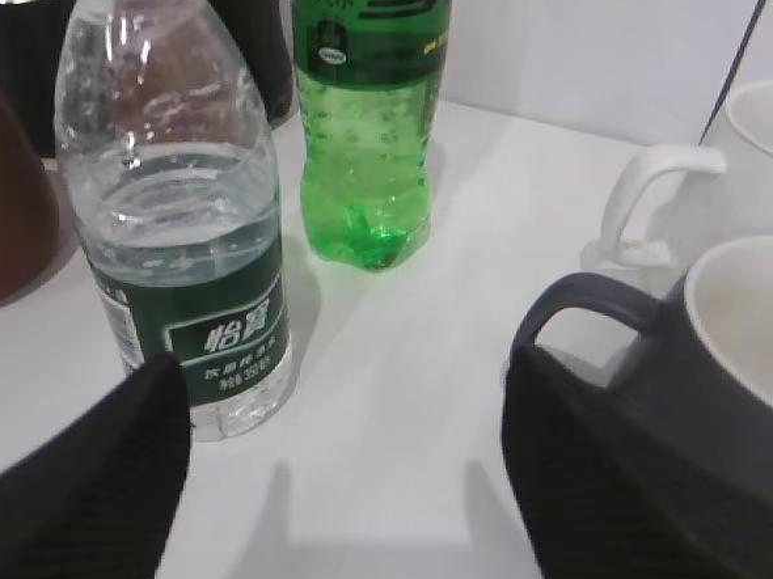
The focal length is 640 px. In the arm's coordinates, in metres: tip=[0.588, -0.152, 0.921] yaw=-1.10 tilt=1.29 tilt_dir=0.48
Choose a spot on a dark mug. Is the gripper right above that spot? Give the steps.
Dark mug: pixel (708, 355)
Going straight down, the gripper lands: below the picture
Gap right in the picture ≈ 0.082 m
Gap up in the picture ≈ 0.022 m
Picture right, in the arm's axes = (cos(yaw), sin(yaw)) = (cos(-1.10), sin(-1.10)) = (0.454, -0.891)
Picture up, in the arm's axes = (-sin(yaw), cos(yaw)) = (0.891, 0.454)
Move = gap right × picture right + gap up × picture up = 0.082 × (0.454, -0.891) + 0.022 × (0.891, 0.454) = (0.057, -0.063) m
New position = tip + move = (0.588, -0.152) + (0.057, -0.063) = (0.645, -0.215) m
Length of the move = √(0.057² + (-0.063)²) = 0.085 m
Lined up (within 0.02 m)? 0.085 ≥ 0.02, so no
